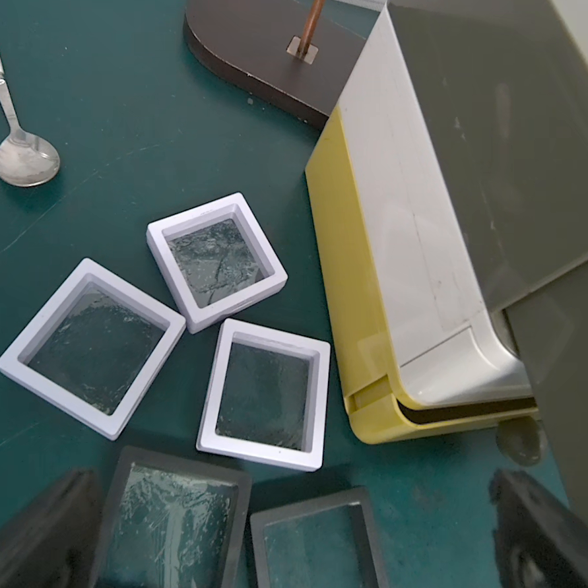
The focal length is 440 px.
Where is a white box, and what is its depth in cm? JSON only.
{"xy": [89, 277], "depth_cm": 25.8}
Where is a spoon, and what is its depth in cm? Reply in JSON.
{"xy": [28, 162], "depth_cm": 27.8}
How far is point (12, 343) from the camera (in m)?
0.229
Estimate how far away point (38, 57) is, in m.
0.331
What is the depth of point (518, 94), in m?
0.162
